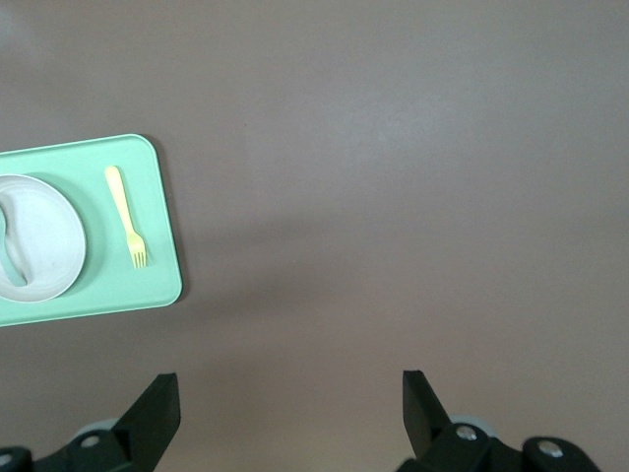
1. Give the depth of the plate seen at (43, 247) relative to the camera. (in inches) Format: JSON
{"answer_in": 23.3}
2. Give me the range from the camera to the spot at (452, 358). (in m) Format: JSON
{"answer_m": 0.607}
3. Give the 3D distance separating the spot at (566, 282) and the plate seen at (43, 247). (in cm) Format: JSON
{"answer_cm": 81.4}
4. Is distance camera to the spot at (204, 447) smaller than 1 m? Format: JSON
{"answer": true}
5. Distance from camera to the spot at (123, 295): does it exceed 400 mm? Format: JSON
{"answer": true}
